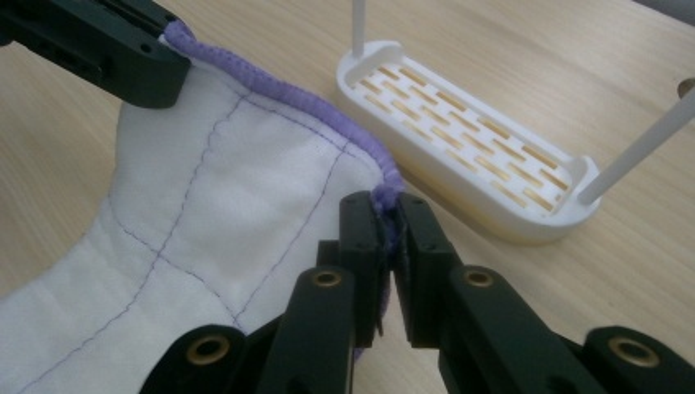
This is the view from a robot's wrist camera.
Q: Is point <182, 187> less than 10 cm out from the lens? (yes/no)
A: No
Q: Would you say point <615, 109> sits under 40 cm away from the camera? (yes/no)
A: Yes
Q: What's the camera's distance to point <428, 314>? Roughly is fine.
A: About 8 cm
Q: From where the camera sits, does point <669, 56> lie nearer than point <156, 123>? (yes/no)
A: No
Q: Compare the depth of point <615, 224> and point <128, 350>. Which is farther?
A: Point <615, 224>
Q: How far is point <156, 123> away from point <428, 314>? Roughly is fine.
A: About 11 cm
Q: What is the distance between point <669, 56> and point <615, 224>, measured point to point? Roughly is fine.
A: About 18 cm
